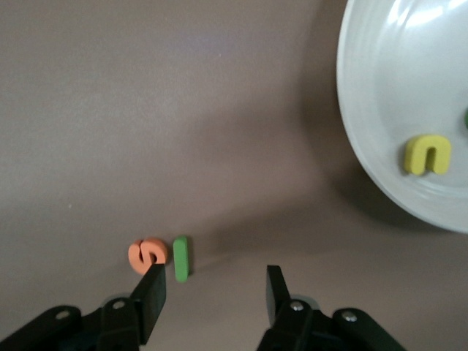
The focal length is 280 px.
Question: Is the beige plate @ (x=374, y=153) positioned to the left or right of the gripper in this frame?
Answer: right

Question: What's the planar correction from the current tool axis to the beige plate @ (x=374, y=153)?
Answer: right: 92 mm and up: 72 mm

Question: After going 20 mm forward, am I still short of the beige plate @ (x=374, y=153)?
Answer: no

